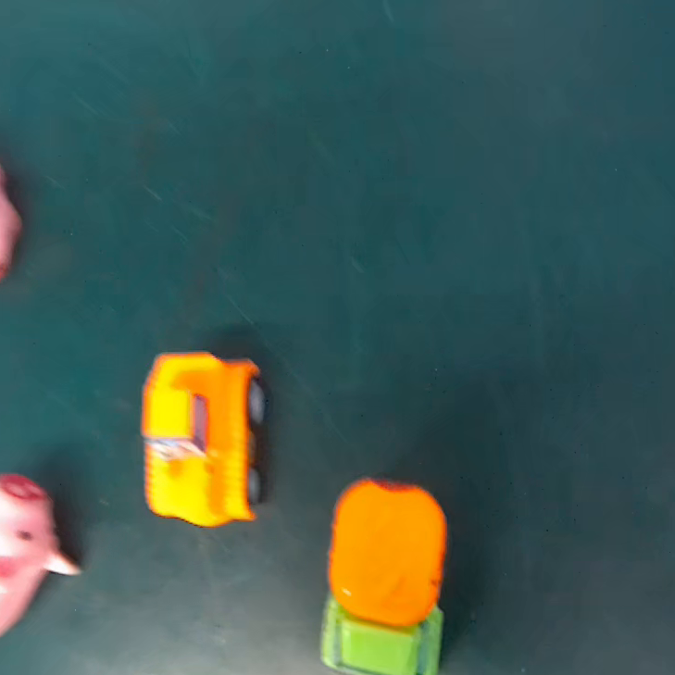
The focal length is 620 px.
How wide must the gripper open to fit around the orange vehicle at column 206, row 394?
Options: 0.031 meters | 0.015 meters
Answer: 0.031 meters
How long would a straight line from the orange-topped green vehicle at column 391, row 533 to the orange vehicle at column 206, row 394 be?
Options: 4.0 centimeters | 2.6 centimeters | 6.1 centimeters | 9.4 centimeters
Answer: 6.1 centimeters
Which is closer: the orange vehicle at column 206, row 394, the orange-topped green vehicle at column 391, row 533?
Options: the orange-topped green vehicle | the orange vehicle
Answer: the orange-topped green vehicle
